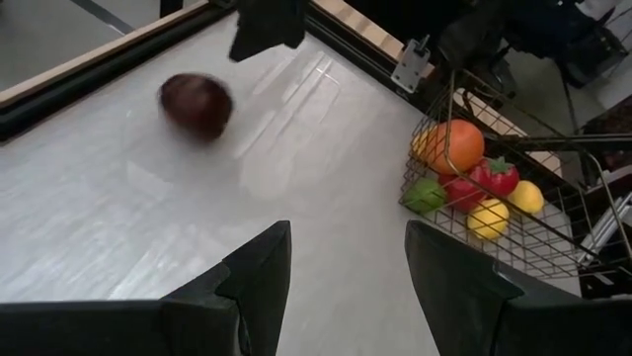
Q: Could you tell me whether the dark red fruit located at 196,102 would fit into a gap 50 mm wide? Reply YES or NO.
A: NO.
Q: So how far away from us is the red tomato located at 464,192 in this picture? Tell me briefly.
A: 435 mm, roughly.
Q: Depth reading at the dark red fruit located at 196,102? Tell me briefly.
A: 323 mm.
